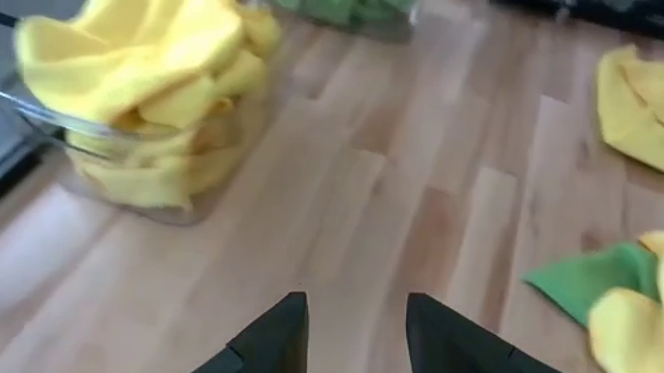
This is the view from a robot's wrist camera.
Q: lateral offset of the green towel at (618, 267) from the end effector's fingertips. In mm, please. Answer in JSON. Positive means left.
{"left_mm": -226}

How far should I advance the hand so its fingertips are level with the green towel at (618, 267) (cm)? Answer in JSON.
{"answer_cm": 21.7}

